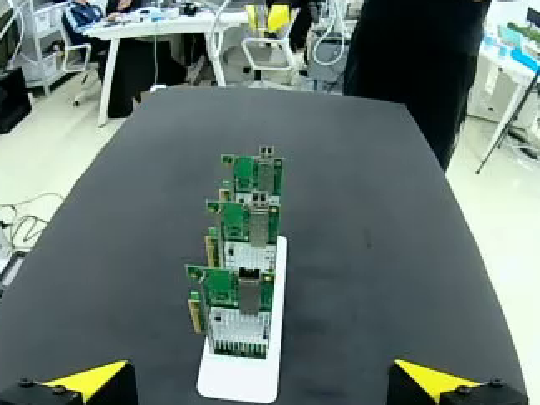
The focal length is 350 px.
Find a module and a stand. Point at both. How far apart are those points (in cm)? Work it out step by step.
Module: at (230, 304), depth ≈ 26.4 cm
Stand: at (230, 379), depth ≈ 33.1 cm
Gap across the image ≈ 8.9 cm
Depth gap = 33.1 - 26.4 = 6.7 cm
Total distance = √(gap across the image² + depth gap²) = √(8.9² + 6.7²) = 11.1 cm
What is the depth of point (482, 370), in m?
0.34
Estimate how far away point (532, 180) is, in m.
2.12
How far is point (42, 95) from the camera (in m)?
2.99
